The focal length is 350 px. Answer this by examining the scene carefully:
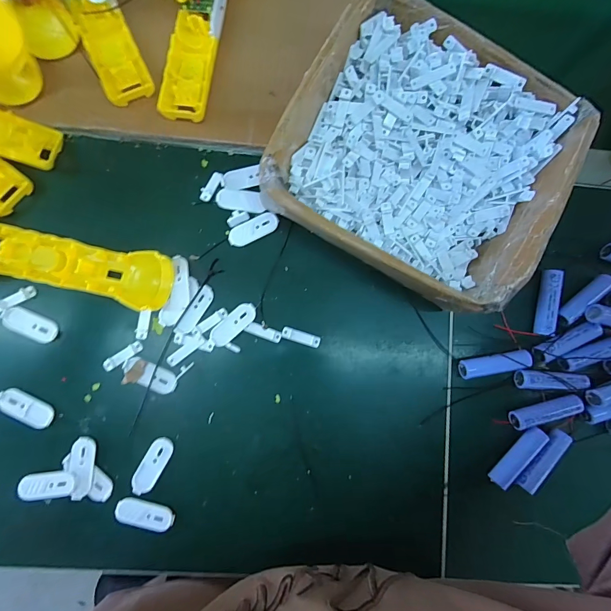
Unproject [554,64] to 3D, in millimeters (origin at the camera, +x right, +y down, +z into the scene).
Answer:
(501, -485, 704)

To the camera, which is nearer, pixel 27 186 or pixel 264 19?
pixel 27 186

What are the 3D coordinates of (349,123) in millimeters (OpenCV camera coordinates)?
(38, -160, 308)

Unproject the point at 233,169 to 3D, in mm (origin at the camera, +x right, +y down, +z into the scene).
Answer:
(-71, -134, 345)

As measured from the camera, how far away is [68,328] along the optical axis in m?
0.327

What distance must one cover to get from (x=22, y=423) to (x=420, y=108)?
44.8cm

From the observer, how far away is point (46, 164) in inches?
12.57

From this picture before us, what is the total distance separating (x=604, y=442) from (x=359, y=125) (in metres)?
0.414

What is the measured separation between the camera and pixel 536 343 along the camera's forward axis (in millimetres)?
345

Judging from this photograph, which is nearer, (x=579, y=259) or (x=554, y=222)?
(x=554, y=222)

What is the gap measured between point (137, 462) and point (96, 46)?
38.6 centimetres

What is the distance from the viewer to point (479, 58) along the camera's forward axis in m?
0.304

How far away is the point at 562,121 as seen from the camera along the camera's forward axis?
0.300 meters

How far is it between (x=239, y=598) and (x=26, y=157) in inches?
15.67

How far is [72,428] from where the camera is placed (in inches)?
12.54

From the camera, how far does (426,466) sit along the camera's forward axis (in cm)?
33.7

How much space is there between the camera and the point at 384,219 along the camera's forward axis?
32.1 cm

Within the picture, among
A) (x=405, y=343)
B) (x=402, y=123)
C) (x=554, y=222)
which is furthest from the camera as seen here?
(x=405, y=343)

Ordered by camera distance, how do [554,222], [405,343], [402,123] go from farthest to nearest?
1. [405,343]
2. [402,123]
3. [554,222]

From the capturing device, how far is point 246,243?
34.0 centimetres

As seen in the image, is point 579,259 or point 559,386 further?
point 579,259

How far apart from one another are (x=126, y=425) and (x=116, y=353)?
0.067 m

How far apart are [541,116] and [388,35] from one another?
151 mm
